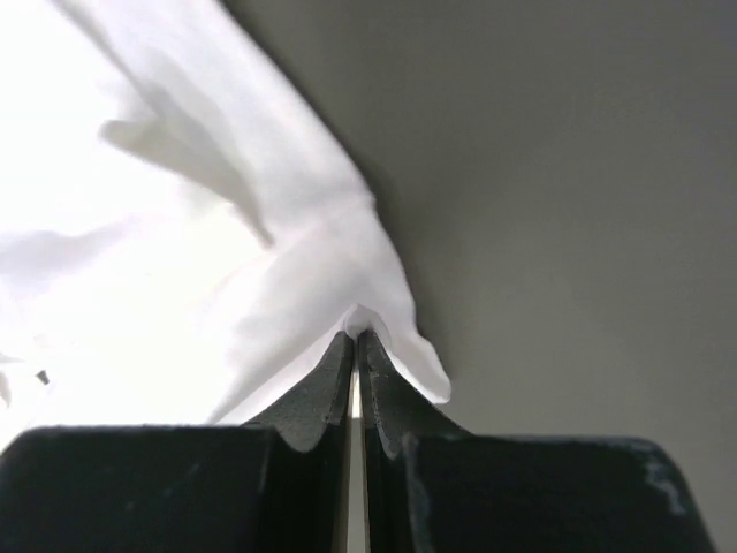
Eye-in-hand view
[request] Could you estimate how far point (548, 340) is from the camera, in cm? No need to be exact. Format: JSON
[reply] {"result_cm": 18}
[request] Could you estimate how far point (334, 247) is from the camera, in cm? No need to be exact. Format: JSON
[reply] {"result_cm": 18}
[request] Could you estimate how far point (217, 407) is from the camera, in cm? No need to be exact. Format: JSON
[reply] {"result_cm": 24}
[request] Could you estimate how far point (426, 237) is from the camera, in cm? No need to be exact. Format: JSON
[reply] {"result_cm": 18}
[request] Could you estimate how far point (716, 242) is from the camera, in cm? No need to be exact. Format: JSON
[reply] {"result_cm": 15}
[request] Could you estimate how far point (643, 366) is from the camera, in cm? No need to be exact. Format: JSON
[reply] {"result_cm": 18}
